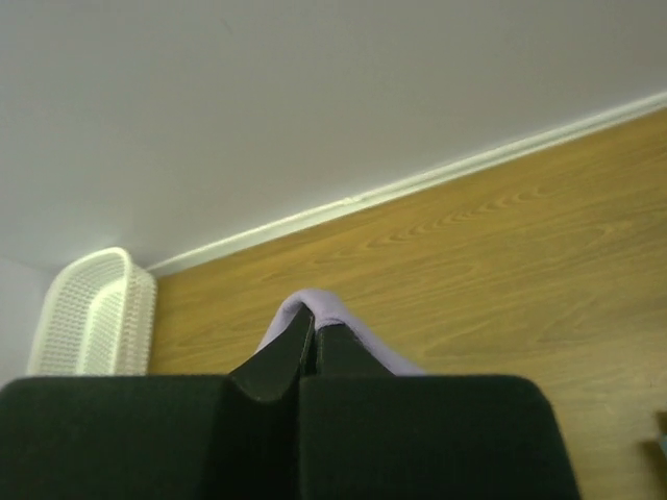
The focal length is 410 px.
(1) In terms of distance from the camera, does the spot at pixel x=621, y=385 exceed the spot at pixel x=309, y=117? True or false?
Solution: False.
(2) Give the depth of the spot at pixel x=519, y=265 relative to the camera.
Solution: Roughly 50.1 cm.
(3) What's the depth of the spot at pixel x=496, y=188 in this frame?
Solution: Roughly 55.4 cm.
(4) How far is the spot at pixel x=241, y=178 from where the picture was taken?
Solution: Roughly 60.3 cm.
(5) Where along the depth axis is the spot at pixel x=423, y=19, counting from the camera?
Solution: Roughly 39.7 cm.
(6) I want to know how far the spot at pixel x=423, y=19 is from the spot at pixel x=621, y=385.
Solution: Roughly 41.7 cm.
